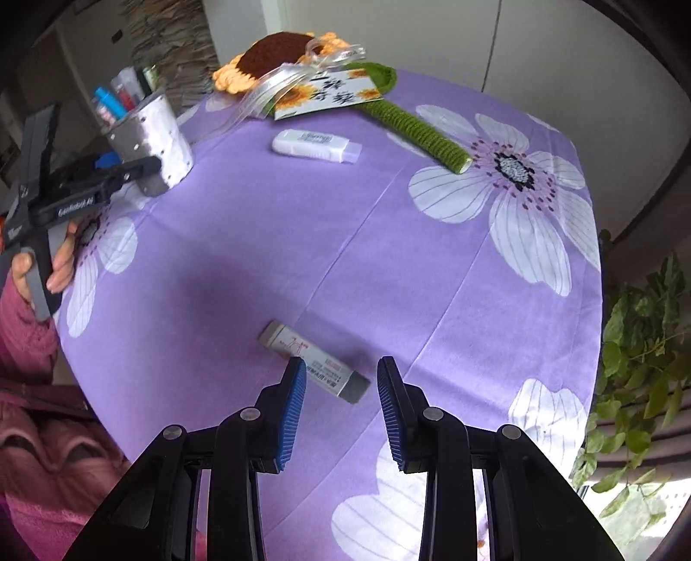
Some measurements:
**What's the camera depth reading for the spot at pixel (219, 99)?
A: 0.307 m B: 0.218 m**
A

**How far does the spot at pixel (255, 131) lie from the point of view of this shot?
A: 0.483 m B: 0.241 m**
B

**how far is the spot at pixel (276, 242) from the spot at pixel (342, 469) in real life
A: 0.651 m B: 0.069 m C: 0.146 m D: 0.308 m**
C

